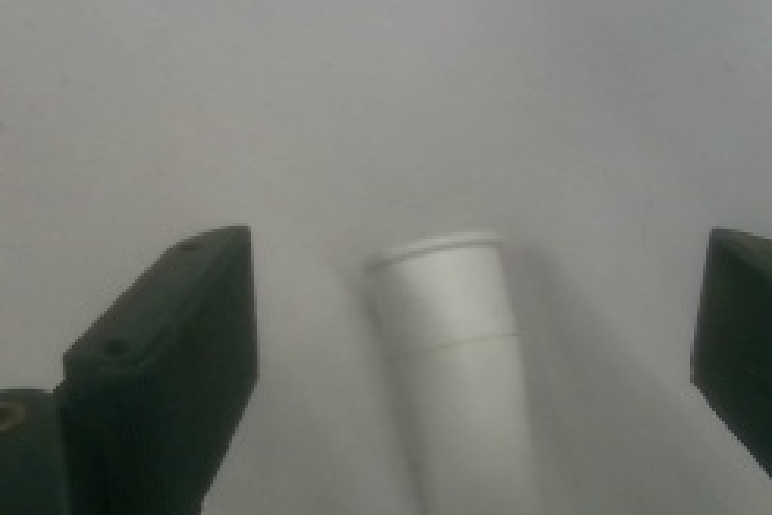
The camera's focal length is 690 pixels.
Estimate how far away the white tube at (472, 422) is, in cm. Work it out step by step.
True size ≈ 2.3 cm
Edges: (406, 436), (529, 411)
Apparent size = √((529 - 406)² + (436 - 411)²) = 126 px
Depth = focal length × true size / apparent size = 690 × 2.3 / 126 = 12.6 cm
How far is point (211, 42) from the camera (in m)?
0.160
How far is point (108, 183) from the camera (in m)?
0.153
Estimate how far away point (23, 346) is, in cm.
14.6
